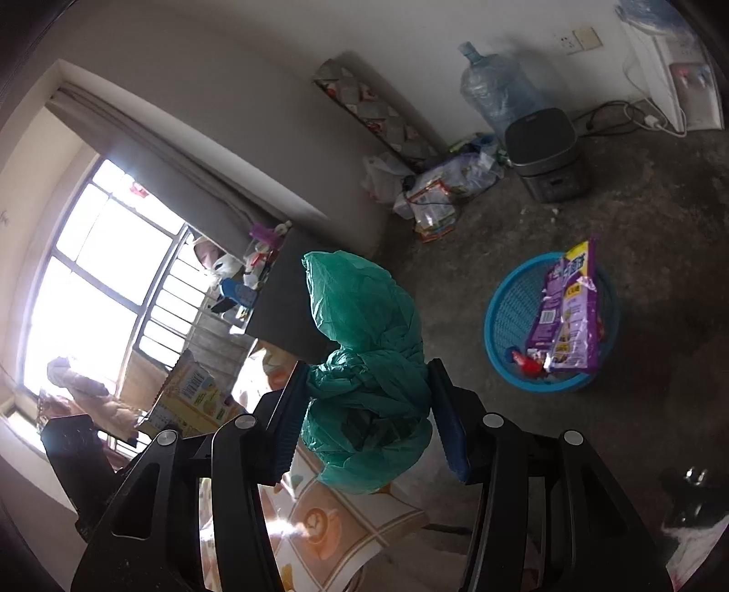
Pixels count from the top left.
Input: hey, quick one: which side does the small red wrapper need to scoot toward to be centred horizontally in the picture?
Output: left
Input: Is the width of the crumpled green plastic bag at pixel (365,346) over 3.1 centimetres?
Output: yes
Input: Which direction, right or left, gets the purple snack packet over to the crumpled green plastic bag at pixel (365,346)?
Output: left
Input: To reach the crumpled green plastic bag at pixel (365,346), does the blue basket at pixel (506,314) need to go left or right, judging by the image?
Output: left
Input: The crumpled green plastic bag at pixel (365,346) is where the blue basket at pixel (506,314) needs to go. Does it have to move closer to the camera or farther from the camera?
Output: closer
